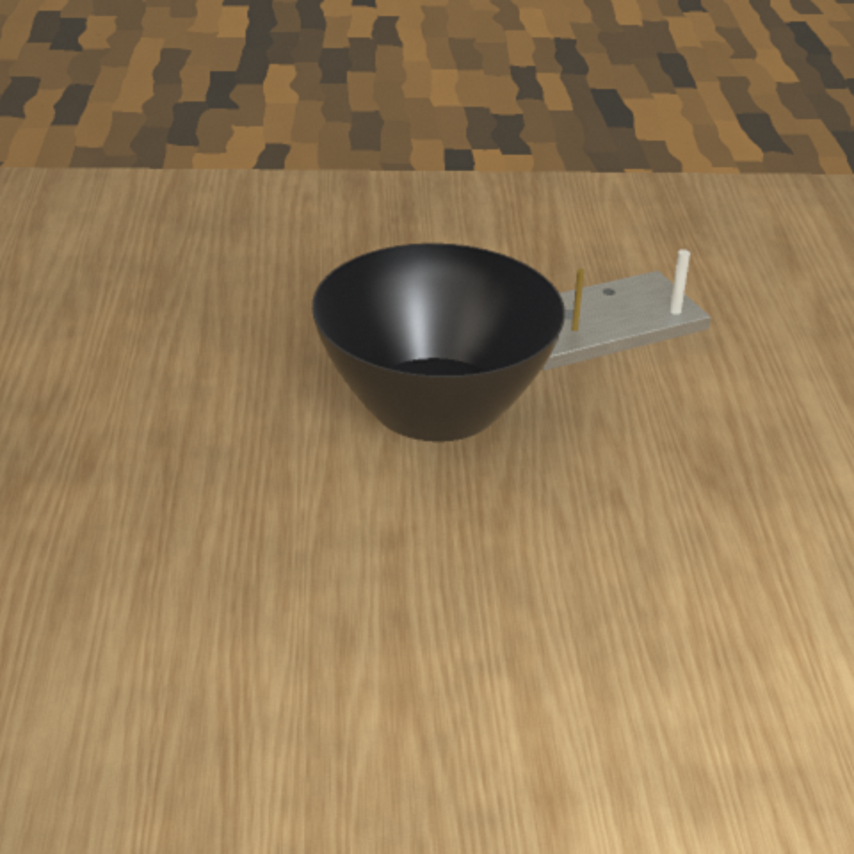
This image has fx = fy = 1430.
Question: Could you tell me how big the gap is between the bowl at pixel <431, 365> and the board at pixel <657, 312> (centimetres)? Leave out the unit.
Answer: 2.6

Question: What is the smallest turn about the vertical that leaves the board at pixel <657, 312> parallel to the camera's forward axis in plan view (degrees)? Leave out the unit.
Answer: 64

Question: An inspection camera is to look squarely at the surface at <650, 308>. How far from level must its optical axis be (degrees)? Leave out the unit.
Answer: 90

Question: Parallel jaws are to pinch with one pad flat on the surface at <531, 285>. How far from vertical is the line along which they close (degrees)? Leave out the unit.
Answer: 75

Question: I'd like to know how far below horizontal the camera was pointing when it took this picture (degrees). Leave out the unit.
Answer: 37

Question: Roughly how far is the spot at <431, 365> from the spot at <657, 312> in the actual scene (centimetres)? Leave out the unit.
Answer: 15.5

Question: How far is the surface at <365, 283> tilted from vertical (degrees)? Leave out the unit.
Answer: 21

